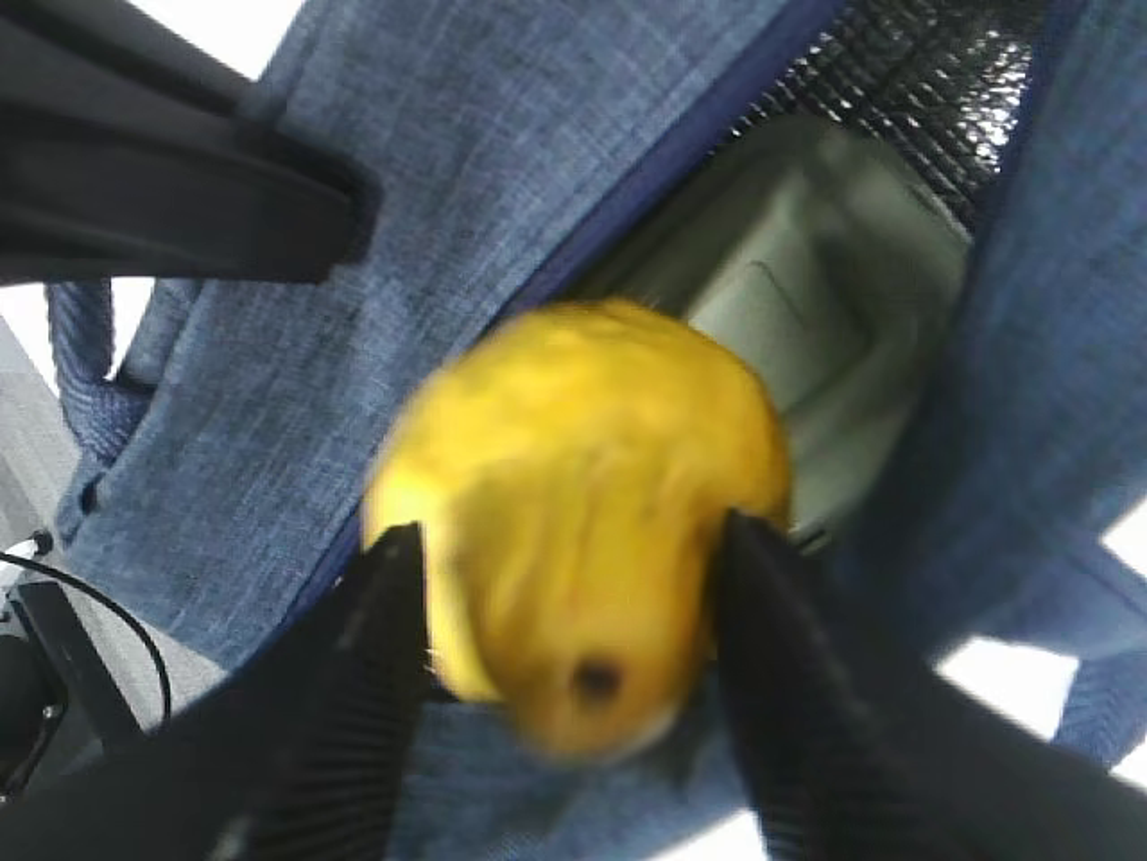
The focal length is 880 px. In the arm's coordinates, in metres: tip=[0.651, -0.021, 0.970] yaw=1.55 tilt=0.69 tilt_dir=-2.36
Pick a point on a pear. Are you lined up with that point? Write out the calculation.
Pear: at (583, 521)
Going straight down, the gripper lands at: (569, 582)
Gap right in the picture ≈ 0.009 m
Gap up in the picture ≈ 0.010 m
Picture right, in the arm's axes = (cos(yaw), sin(yaw)) = (cos(1.55), sin(1.55)) = (0.021, 1.000)
Picture up, in the arm's axes = (-sin(yaw), cos(yaw)) = (-1.000, 0.021)
Move = gap right × picture right + gap up × picture up = 0.009 × (0.021, 1.000) + 0.010 × (-1.000, 0.021) = (-0.010, 0.009) m
New position = tip + move = (0.651, -0.021) + (-0.010, 0.009) = (0.641, -0.012) m
Length of the move = √((-0.010)² + 0.009²) = 0.013 m
Lined up (within 0.02 m)? 0.013 < 0.02, so yes
